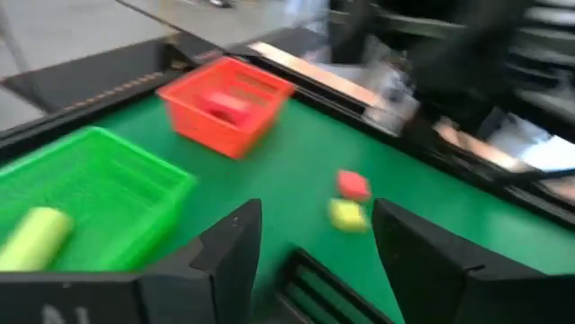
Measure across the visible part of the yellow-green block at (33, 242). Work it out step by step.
True span ≈ 3.4 cm
Edges: (15, 229), (53, 257)
Span in the image = sqrt((53 - 15)^2 + (257 - 229)^2) = 47 px
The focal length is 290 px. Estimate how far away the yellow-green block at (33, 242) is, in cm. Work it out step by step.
Depth = focal length * true span / span in the image = 290 * 3.4 / 47 = 21.0 cm
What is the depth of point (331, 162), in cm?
39.6
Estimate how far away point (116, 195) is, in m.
0.276
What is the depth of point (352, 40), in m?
0.189
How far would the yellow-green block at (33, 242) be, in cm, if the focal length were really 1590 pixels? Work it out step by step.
Depth = focal length * true span / span in the image = 1590 * 3.4 / 47 = 115.0 cm
